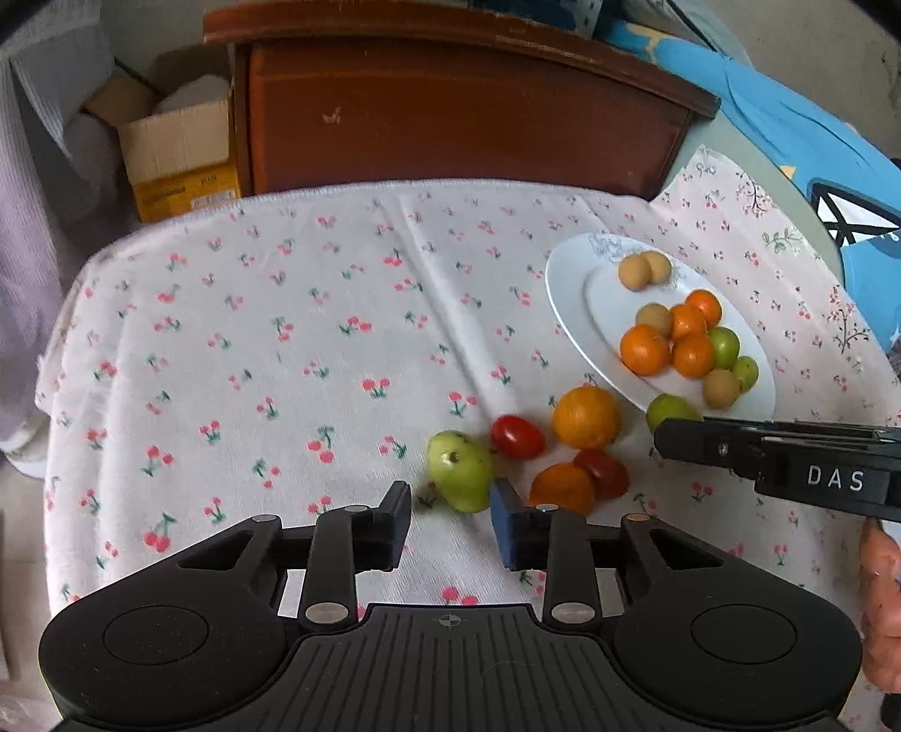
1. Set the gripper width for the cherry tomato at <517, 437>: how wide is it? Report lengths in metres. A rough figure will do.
roughly 0.02 m
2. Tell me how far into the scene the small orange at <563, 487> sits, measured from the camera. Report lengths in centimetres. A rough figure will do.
roughly 17 cm
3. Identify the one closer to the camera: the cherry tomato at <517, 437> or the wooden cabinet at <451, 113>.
the cherry tomato
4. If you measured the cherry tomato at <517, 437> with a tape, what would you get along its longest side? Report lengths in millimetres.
roughly 28 mm
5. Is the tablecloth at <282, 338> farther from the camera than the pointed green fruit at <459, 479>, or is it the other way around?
the tablecloth
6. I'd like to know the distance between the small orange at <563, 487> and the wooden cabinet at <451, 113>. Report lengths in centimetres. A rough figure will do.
roughly 30 cm
